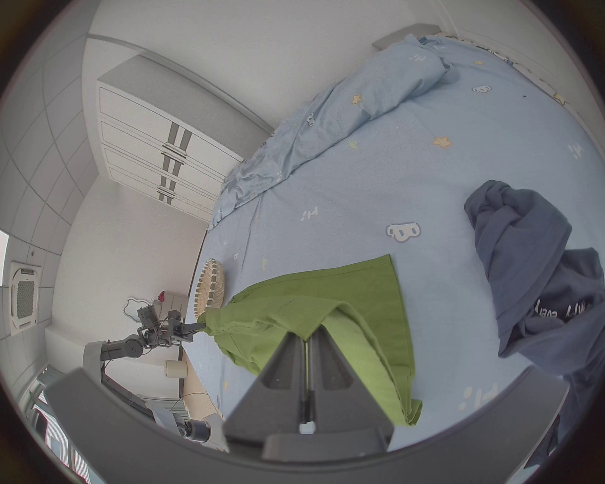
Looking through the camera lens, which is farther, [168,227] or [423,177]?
[168,227]

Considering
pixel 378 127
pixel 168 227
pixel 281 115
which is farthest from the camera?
pixel 168 227

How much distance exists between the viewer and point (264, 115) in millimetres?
1268

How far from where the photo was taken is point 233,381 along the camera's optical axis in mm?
385

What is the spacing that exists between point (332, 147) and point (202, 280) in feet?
2.60

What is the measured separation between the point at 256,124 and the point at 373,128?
4.668 ft

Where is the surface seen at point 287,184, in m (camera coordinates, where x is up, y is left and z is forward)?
(0.203, 0.052, 0.555)

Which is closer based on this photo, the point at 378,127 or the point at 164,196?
the point at 378,127

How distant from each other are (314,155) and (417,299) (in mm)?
478

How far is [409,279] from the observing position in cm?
20.2

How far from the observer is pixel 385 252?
0.24m

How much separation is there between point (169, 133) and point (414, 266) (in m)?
1.64

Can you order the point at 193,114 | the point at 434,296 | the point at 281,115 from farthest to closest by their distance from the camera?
the point at 281,115 → the point at 193,114 → the point at 434,296

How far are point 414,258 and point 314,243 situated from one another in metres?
0.20

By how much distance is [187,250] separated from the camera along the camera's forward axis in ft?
9.51

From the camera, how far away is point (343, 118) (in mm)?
393

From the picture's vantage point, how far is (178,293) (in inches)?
105.20

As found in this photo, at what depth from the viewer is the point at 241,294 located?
1.577ft

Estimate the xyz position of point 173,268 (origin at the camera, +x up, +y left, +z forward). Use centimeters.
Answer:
(-50.6, 250.1, 266.5)

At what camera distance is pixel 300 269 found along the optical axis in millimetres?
361

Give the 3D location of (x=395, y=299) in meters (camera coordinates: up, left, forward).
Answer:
(-0.080, -0.132, 0.204)

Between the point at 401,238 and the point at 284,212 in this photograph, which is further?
the point at 284,212

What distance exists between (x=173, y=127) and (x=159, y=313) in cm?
304.9
